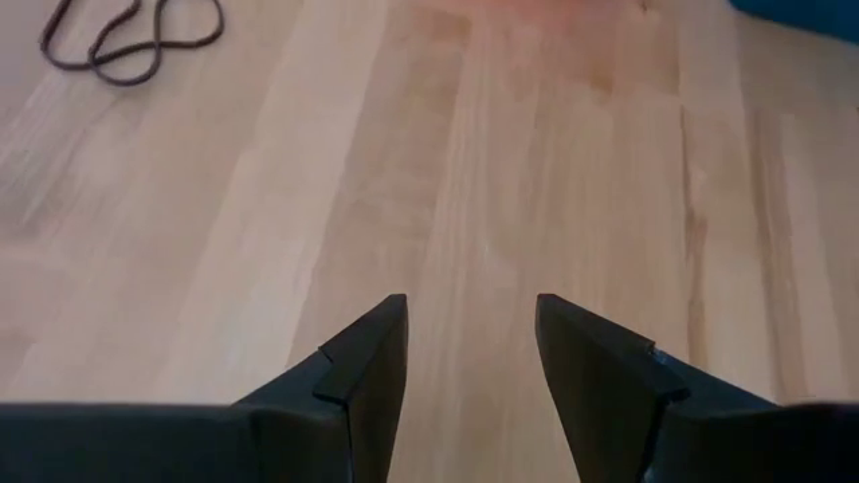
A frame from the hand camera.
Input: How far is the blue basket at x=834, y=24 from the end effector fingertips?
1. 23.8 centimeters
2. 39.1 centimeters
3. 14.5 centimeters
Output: 2
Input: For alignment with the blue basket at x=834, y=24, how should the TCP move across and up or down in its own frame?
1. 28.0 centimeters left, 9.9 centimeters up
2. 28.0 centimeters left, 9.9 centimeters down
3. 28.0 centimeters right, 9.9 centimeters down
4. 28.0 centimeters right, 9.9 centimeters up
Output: 4
